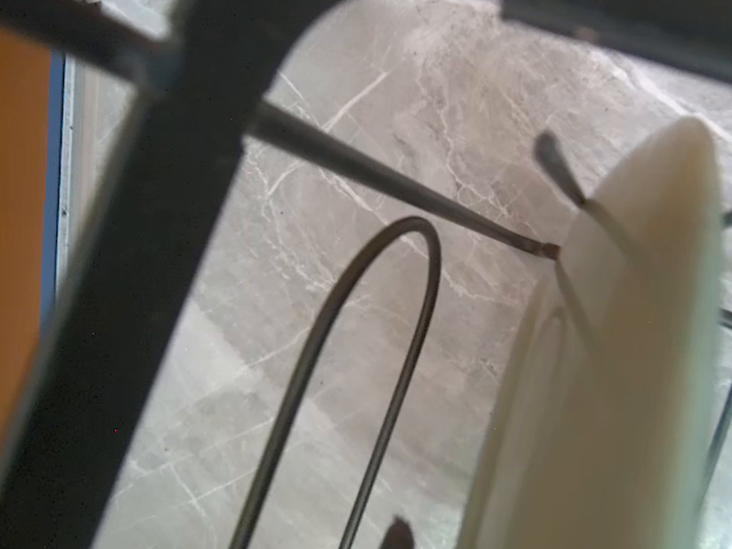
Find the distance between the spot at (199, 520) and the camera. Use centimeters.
23.7 cm

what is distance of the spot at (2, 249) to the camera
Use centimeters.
30.4 cm

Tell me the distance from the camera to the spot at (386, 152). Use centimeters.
20.9 cm

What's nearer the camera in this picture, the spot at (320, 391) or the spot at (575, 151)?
the spot at (575, 151)

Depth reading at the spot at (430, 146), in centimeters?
20.2 cm

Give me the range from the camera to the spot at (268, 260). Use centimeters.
22.7 cm

